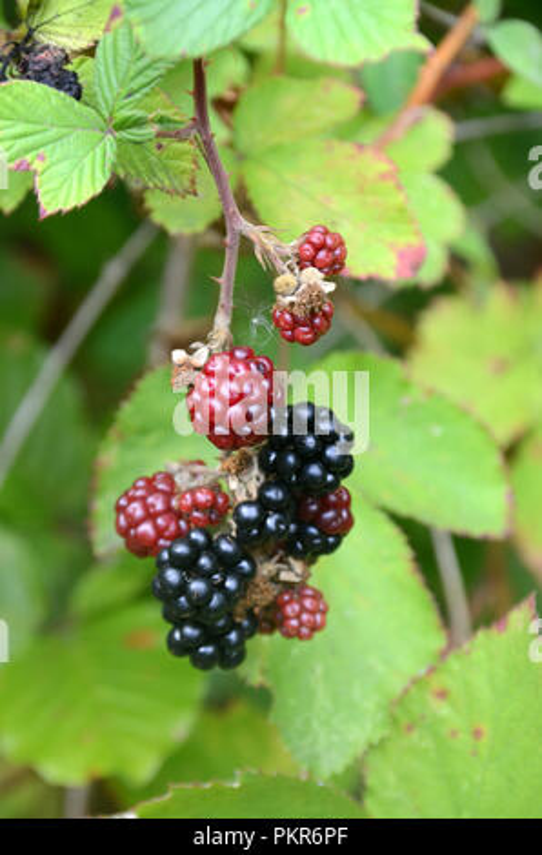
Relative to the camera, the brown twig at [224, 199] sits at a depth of 8.0 inches.
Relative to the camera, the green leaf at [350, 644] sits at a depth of 10.1 inches.
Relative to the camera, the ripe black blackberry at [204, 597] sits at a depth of 8.1 inches.
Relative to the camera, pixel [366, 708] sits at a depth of 10.0 inches.
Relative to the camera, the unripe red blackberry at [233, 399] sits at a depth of 7.7 inches.
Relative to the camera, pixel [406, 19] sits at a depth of 8.4 inches.
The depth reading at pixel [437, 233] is 11.8 inches.
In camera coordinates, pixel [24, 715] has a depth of 12.9 inches.
